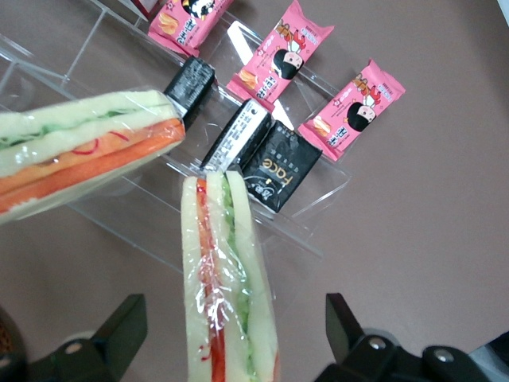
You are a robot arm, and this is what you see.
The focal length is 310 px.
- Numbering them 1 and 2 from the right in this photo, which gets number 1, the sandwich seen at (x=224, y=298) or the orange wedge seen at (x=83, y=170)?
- The sandwich
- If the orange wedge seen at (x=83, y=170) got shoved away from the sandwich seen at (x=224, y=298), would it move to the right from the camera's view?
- No
